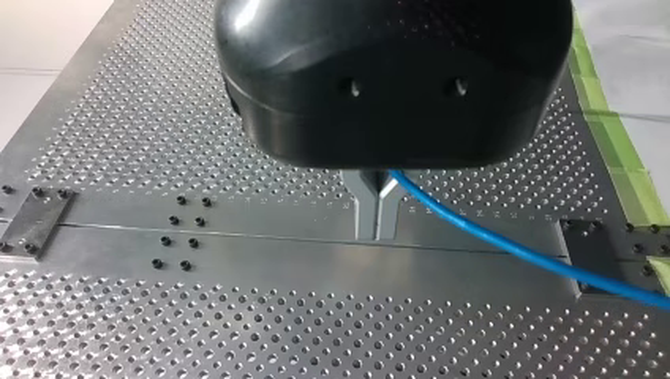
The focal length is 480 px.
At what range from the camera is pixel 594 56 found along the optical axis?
0.802 metres

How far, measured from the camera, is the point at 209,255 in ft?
1.726

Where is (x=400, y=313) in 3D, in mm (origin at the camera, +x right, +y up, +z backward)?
(61, -110, -484)

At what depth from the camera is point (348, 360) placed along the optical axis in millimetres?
451

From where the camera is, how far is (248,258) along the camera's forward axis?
1.720 feet

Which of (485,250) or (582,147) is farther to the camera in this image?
(582,147)

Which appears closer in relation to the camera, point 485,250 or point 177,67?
point 485,250

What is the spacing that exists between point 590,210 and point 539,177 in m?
0.071

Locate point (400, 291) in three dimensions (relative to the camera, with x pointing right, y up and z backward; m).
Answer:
(0.063, -0.091, -0.502)

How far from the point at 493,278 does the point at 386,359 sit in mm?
151

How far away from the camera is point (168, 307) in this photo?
48.4cm

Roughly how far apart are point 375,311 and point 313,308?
0.062 meters

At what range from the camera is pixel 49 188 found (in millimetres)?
578

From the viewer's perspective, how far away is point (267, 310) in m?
0.486

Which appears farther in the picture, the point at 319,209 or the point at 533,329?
the point at 319,209

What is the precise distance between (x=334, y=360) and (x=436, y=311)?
0.383 feet

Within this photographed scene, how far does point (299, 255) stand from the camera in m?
0.529

